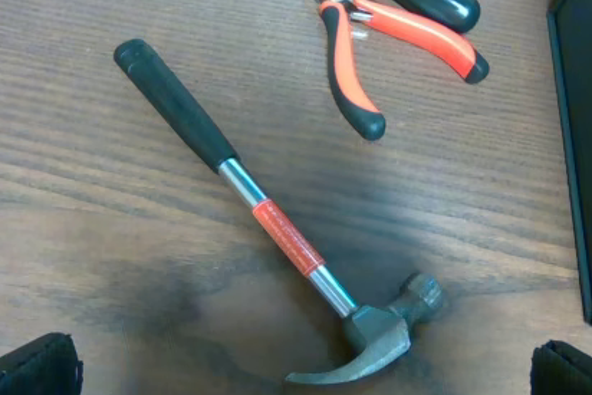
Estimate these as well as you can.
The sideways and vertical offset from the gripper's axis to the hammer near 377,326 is 2.5 centimeters to the right and 4.1 centimeters down.
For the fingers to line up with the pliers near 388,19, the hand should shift 4.2 centimeters to the right.
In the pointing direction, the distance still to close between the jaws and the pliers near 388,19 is 18.6 centimeters.
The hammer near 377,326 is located 7.6 centimeters from the end effector's fingertips.
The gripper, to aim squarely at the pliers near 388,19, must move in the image up.
